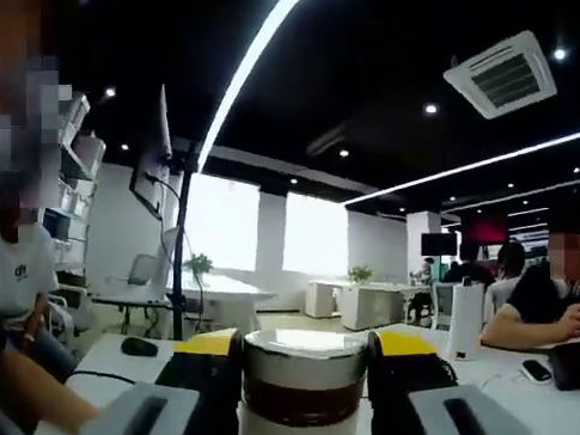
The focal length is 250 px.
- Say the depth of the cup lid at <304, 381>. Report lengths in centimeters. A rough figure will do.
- Roughly 8 cm from the viewpoint.
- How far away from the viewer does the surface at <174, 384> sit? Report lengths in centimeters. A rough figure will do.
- Estimated at 6 cm.
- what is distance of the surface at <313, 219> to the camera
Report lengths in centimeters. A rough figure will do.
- I'd estimate 576 cm.
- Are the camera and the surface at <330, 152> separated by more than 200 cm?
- Yep
